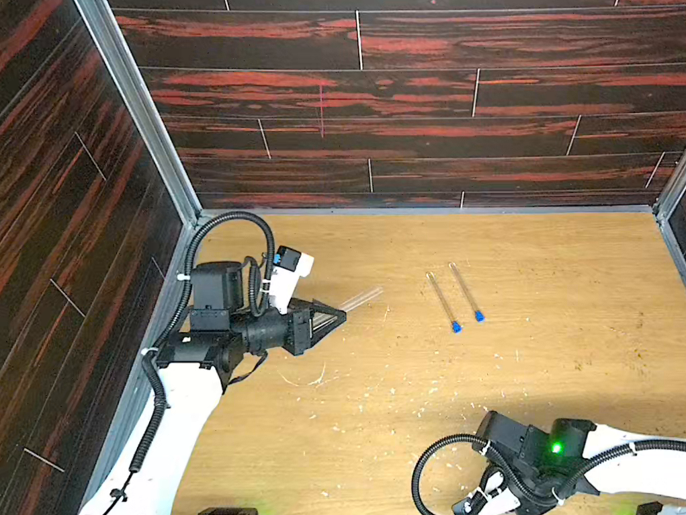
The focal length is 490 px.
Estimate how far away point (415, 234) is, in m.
1.176
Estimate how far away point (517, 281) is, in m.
1.083
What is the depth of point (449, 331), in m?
1.011
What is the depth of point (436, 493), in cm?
81.5
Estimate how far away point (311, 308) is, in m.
0.698
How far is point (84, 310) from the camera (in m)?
0.853
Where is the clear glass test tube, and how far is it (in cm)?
(452, 267), 110.1 cm
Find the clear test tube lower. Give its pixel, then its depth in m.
(430, 276), 1.082 m
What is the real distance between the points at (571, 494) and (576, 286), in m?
0.595
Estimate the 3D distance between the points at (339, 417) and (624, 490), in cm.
51.3
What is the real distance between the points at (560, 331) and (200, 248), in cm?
82.4
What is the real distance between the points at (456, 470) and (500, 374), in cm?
20.1
